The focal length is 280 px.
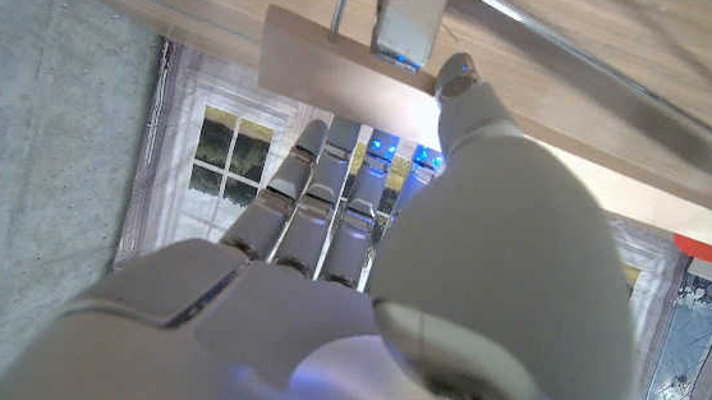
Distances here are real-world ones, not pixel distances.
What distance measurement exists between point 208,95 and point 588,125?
2.311 ft

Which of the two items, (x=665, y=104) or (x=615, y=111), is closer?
(x=665, y=104)

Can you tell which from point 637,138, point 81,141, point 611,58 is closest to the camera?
point 611,58

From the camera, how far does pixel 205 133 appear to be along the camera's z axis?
2.237ft

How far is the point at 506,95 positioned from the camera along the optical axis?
239 millimetres

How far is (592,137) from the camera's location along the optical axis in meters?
0.25

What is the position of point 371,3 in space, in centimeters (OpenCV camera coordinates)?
(1.0, -11.9, 19.2)

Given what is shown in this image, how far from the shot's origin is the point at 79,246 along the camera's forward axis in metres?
0.68

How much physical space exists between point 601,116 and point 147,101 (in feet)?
2.84

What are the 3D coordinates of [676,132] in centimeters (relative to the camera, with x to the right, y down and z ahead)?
(21.9, -4.2, 18.8)

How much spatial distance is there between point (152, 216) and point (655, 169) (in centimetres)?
90.6

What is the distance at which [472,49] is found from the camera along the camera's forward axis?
0.636 ft

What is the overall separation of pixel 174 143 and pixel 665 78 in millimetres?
802

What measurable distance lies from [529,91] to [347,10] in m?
0.15

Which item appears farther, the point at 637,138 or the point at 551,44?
the point at 637,138

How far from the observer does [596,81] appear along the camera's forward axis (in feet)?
0.56

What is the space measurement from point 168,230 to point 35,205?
0.22 meters

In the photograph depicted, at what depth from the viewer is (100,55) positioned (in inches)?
23.25

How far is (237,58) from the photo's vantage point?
56.0 centimetres

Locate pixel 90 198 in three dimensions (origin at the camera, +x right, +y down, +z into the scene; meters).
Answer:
(-0.602, -0.001, 0.667)

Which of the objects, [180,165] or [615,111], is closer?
[615,111]

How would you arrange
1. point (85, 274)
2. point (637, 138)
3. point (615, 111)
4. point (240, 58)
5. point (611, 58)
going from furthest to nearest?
point (85, 274) > point (240, 58) > point (637, 138) > point (615, 111) > point (611, 58)

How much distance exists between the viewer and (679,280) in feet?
2.03
